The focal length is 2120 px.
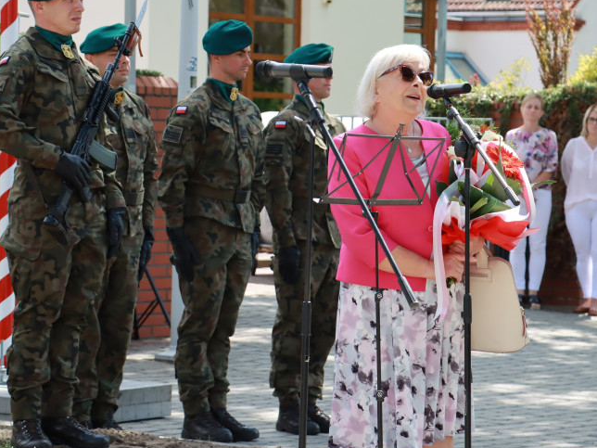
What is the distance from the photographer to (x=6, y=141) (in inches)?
392

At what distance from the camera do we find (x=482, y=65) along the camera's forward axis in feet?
182

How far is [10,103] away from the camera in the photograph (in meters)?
10.1

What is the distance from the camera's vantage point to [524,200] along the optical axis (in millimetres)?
8323

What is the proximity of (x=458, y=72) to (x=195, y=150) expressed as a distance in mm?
42003

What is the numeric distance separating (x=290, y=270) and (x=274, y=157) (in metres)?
0.66

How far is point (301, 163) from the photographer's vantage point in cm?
1251

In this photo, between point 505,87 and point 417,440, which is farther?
point 505,87

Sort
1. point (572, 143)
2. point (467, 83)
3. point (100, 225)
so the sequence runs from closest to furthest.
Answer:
1. point (467, 83)
2. point (100, 225)
3. point (572, 143)

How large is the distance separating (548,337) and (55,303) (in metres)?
10.3

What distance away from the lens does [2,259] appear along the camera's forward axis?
540 inches

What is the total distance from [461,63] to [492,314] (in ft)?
157

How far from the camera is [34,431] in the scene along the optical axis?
34.1 ft

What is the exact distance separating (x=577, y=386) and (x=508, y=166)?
7608 millimetres

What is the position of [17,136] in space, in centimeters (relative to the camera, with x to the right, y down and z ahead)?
(-132, -41, 995)

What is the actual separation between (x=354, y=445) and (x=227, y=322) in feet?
12.9

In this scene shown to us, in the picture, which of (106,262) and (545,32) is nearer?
(106,262)

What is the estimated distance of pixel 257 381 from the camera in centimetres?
1538

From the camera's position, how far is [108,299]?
1167 cm

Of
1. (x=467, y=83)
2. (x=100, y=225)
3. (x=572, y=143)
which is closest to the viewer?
(x=467, y=83)

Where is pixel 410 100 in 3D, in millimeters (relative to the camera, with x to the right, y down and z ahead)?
(441, -487, 8361)

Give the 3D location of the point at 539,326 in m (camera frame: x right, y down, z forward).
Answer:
(2.40, 1.02, 21.11)

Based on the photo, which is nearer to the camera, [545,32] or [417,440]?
[417,440]
